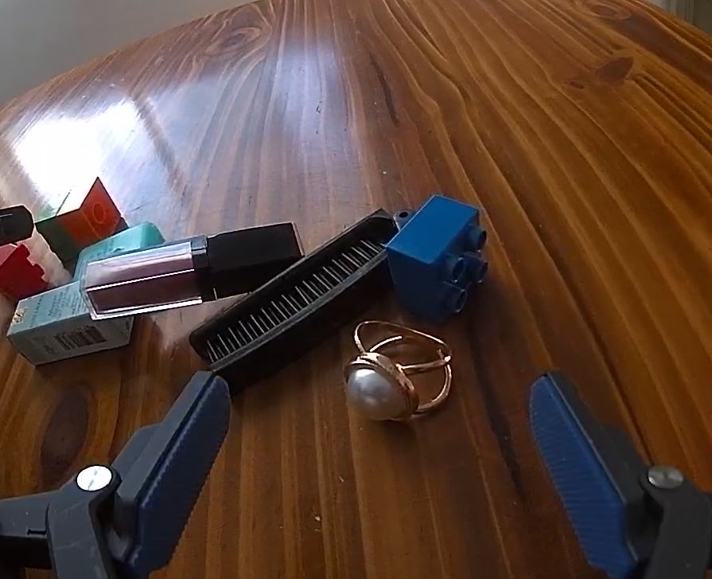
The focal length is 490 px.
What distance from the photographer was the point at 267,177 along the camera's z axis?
26.6 cm

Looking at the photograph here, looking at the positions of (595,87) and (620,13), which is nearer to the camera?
(595,87)

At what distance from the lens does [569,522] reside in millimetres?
118

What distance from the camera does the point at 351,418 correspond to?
15.8 centimetres

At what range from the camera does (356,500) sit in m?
0.138

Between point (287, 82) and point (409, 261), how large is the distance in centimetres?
25.8

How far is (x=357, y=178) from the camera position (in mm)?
247

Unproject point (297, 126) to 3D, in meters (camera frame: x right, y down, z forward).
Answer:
(-0.038, -0.104, 0.301)

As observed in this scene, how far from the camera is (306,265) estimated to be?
0.616ft

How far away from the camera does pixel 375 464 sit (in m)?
0.145

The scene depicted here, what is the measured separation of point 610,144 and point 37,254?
353mm

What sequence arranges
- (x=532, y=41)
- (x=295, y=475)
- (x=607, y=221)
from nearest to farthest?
(x=295, y=475) → (x=607, y=221) → (x=532, y=41)

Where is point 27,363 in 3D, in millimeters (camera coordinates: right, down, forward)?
(-168, 41, 208)

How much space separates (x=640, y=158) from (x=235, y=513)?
0.239 m

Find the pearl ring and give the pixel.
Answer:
(398,381)

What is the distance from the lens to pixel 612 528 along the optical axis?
0.067m

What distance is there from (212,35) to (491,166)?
45.7cm

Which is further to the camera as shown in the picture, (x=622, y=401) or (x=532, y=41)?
(x=532, y=41)
